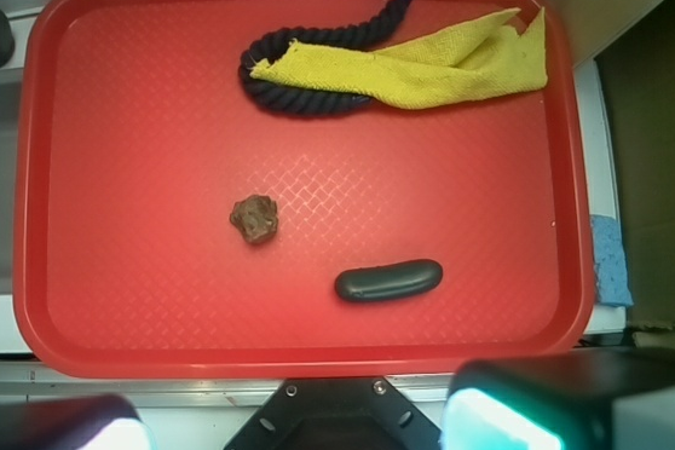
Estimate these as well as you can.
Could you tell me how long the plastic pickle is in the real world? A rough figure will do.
7 centimetres
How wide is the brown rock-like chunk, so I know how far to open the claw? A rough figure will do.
3 centimetres
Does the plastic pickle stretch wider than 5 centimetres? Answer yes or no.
no
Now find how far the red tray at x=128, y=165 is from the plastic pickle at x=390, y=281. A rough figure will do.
21 centimetres
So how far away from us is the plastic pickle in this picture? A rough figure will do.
27 centimetres
